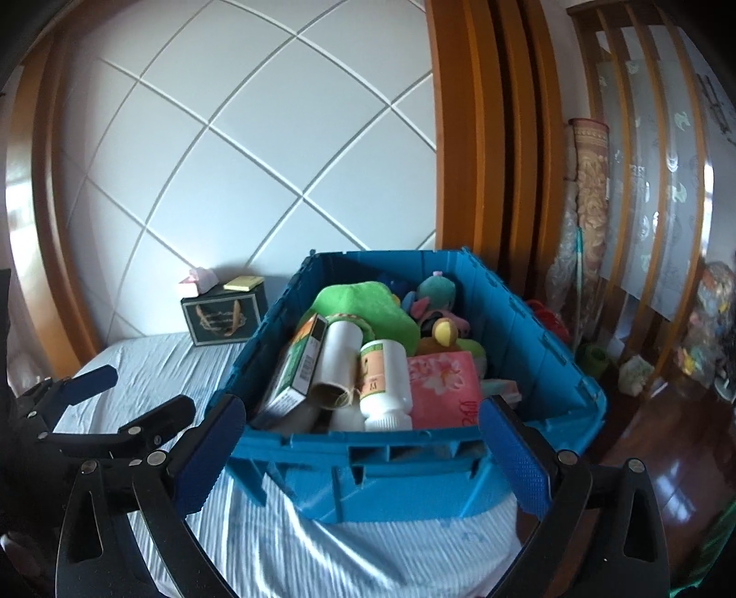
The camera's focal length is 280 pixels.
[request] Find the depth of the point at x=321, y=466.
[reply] 0.255 meters
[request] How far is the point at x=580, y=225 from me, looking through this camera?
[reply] 0.865 meters
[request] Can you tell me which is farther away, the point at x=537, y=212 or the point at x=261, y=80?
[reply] the point at x=537, y=212
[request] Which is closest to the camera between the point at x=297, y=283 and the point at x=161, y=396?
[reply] the point at x=297, y=283
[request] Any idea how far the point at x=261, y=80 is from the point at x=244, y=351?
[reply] 0.869 meters
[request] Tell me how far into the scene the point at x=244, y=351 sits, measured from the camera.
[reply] 0.328 meters
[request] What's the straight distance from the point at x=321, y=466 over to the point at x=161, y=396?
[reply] 0.675 meters
